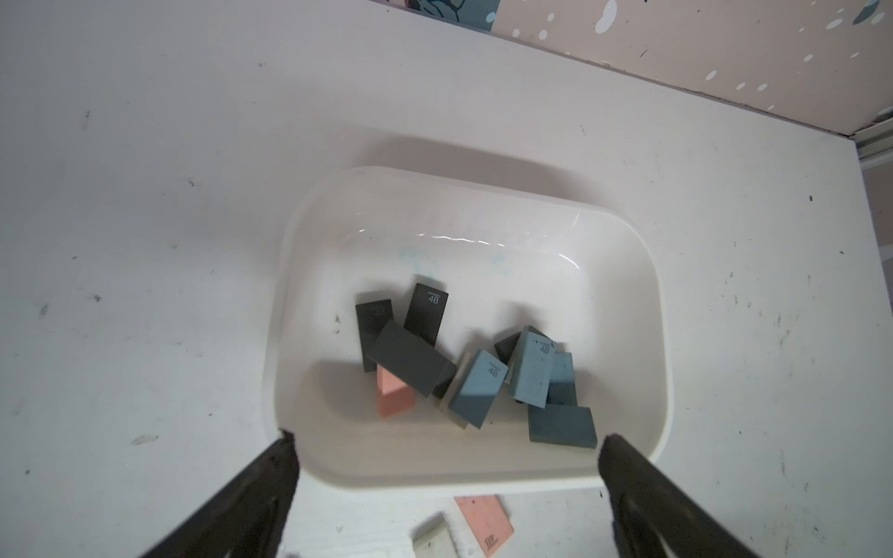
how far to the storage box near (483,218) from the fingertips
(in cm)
15.8 centimetres
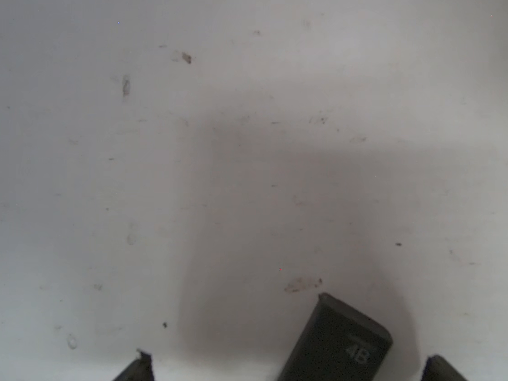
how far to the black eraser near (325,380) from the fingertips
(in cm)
1.4 centimetres
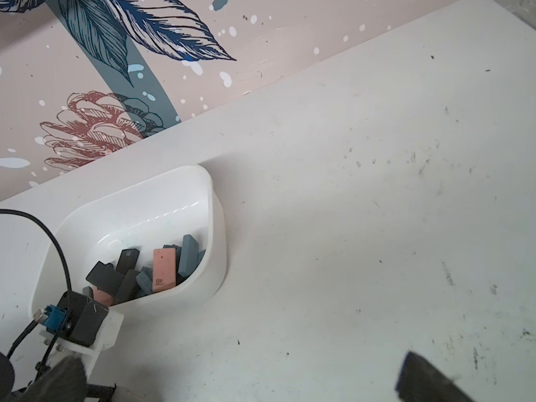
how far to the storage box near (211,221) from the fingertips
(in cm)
25.1 centimetres
